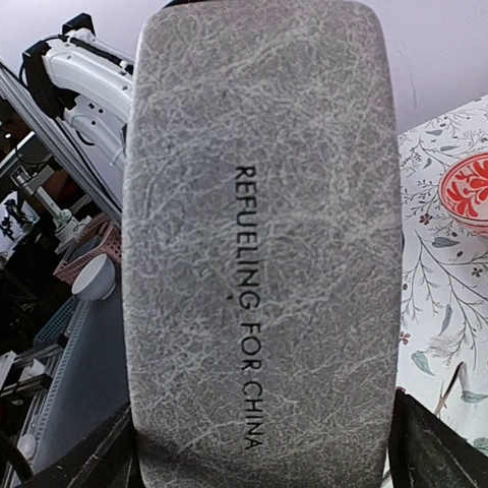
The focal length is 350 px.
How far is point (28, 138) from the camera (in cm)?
69.2
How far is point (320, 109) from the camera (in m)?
0.074
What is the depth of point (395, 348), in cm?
7.2
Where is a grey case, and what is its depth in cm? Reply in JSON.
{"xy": [262, 219], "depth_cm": 7.3}
